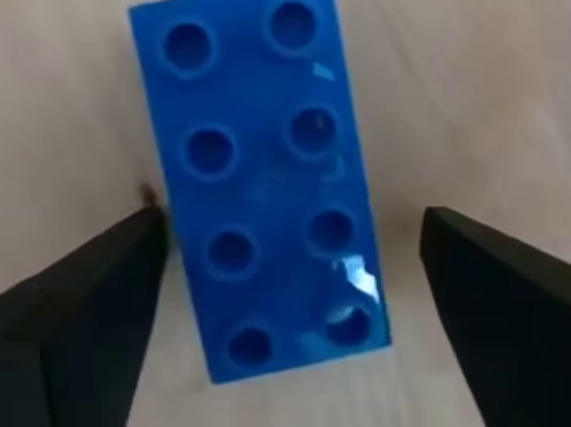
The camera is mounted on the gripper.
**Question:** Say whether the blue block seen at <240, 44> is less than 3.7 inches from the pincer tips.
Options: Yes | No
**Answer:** Yes

